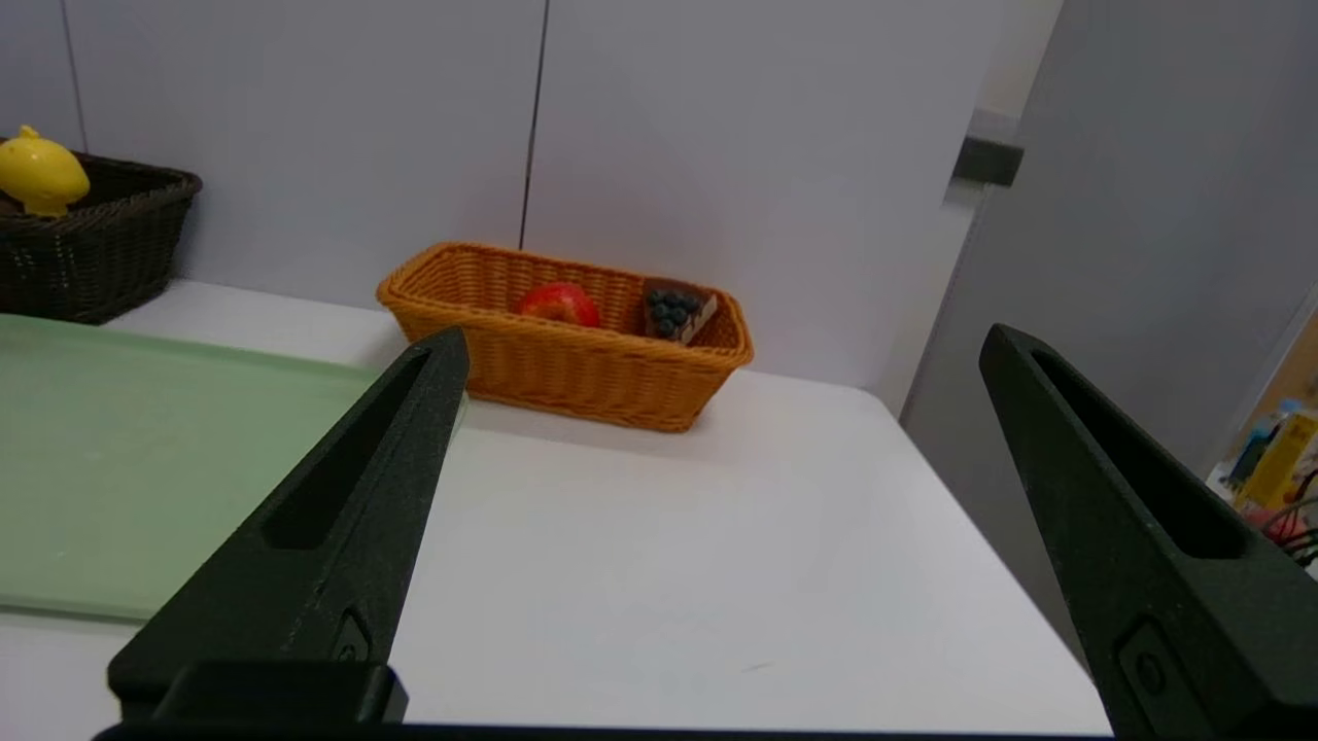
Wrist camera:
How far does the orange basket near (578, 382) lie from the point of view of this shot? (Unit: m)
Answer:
0.529 meters
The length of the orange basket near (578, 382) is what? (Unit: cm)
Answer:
26.4 centimeters
